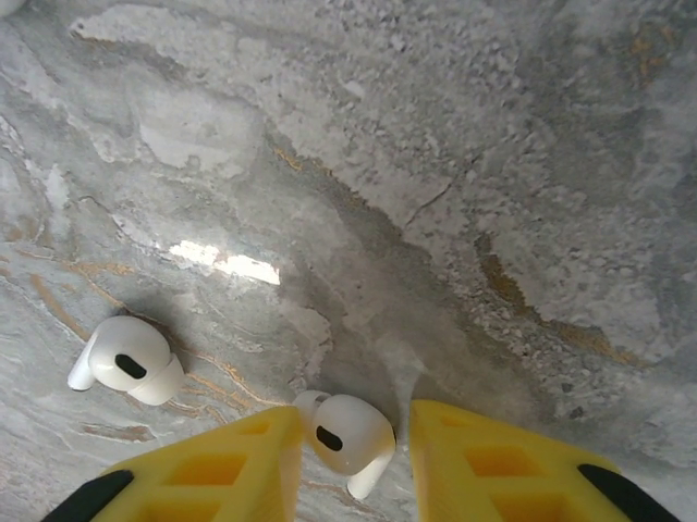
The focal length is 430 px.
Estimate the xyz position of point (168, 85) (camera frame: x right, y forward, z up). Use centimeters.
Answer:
(-3.2, 7.5, 3.1)

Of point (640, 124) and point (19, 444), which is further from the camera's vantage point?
point (19, 444)

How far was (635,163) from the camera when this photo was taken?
63mm

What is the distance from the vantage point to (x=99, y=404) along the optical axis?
0.117 meters

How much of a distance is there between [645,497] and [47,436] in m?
0.154

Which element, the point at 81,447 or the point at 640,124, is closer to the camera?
the point at 640,124

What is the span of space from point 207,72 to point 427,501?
0.085 metres

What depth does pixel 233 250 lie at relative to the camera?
3.38 inches

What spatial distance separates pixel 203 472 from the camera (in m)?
0.072

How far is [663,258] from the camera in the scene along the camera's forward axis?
6.8 cm

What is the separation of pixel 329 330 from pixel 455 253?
0.031 m

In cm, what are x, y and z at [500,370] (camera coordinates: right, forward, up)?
(2.9, 8.3, -2.2)

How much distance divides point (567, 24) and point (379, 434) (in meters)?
0.080

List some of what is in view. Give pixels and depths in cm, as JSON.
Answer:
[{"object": "white earbud", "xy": [346, 430], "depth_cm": 8.6}]

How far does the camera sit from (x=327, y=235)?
3.14 inches

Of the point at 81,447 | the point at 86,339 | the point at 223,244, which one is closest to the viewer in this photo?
the point at 223,244

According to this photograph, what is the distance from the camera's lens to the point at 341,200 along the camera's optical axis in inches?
3.00

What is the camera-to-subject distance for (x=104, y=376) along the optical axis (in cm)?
8.8
